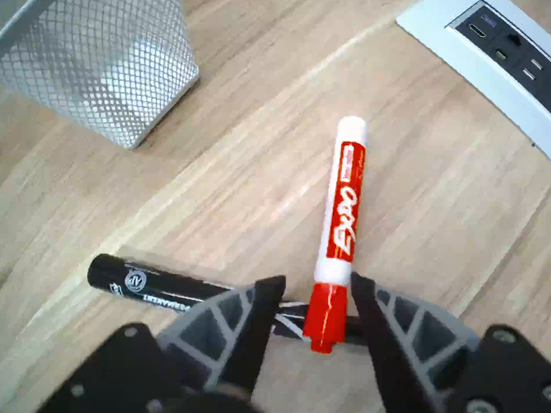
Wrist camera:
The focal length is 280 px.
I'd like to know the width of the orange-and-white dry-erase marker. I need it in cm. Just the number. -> 1.6
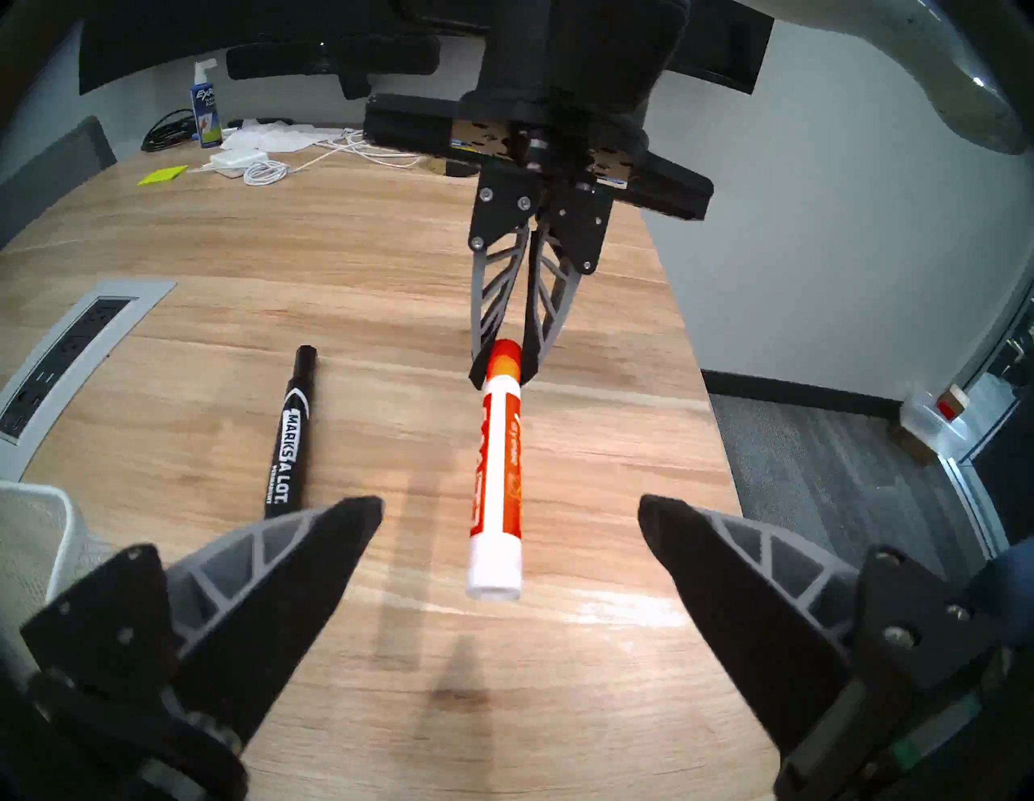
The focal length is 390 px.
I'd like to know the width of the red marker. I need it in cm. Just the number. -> 1.6
